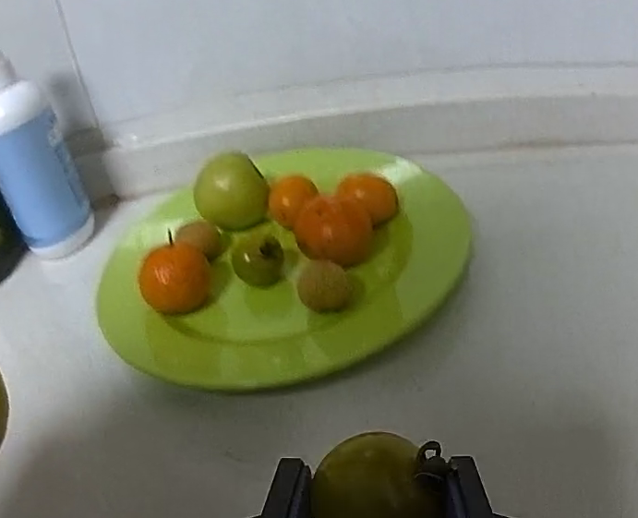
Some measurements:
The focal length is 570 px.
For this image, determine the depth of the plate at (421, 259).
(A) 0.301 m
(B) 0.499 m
(A) 0.301 m
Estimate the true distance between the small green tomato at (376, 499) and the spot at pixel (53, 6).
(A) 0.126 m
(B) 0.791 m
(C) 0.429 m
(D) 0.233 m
(C) 0.429 m
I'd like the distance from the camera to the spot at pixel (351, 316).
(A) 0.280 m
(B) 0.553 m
(A) 0.280 m
